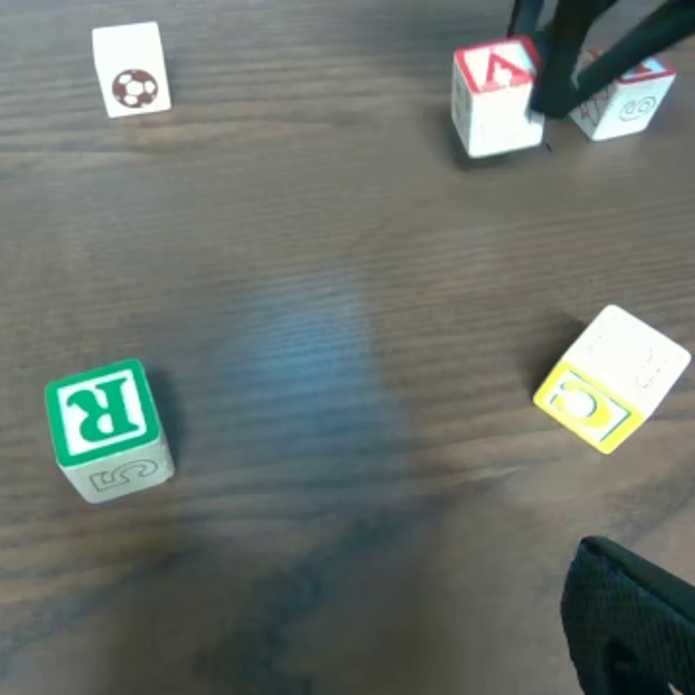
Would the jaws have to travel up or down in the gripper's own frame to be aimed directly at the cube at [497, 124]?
up
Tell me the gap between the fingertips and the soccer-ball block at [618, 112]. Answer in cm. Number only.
28.1
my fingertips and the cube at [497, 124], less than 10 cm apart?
no
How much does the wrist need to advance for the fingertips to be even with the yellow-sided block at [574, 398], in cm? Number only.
10.3
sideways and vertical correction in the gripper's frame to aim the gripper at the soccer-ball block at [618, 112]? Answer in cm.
15.7 to the right / 4.4 up
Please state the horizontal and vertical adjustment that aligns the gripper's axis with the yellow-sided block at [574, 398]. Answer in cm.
9.7 to the right / 3.1 down
